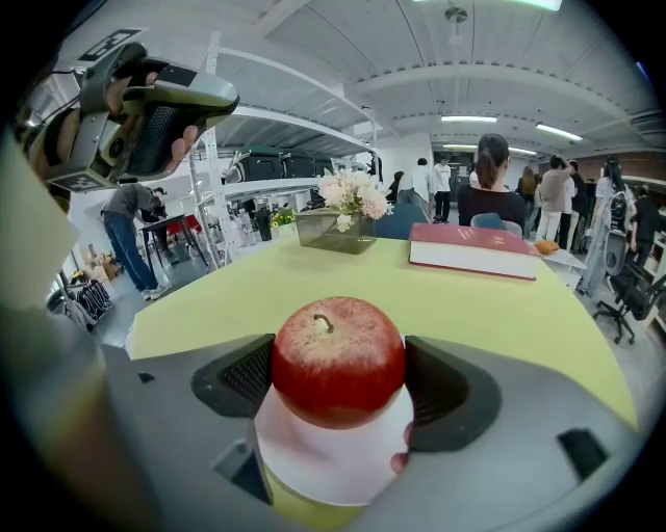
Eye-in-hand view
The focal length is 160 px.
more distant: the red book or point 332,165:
point 332,165
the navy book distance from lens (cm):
Not in view.
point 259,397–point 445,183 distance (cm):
442.9
